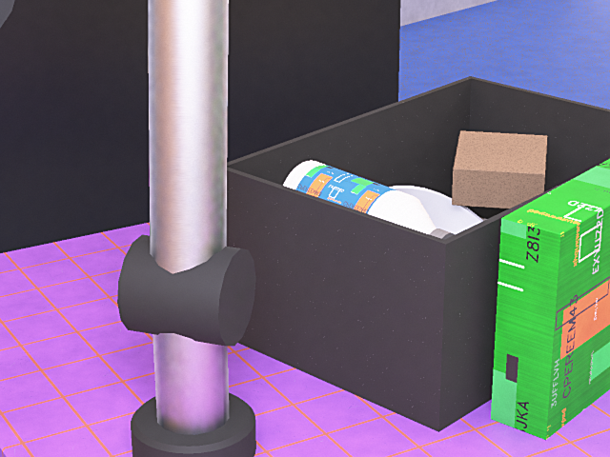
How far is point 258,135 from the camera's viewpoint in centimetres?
191.6

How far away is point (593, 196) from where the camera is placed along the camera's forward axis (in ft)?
3.776

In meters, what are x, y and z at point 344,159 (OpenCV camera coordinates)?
(0.039, -0.068, 1.385)

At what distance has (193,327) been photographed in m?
1.047

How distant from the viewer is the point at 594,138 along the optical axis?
56.04 inches

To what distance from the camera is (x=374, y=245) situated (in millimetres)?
1153

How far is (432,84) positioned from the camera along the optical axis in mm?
5151

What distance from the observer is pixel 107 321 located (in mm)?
1356

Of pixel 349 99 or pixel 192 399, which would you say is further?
pixel 349 99

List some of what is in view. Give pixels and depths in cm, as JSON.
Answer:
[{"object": "box", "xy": [498, 168], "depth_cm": 132.3}]

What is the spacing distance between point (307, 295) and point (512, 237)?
20.6 cm

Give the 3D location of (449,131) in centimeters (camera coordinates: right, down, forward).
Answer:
(15.5, -10.4, 150.5)

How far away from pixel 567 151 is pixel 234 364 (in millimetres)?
429

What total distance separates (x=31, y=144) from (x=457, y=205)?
2.107 feet

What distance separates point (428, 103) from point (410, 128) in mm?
35

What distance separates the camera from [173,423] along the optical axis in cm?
109.5

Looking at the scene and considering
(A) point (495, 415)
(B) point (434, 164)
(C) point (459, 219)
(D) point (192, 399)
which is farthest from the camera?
(B) point (434, 164)

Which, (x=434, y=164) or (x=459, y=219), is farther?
(x=434, y=164)
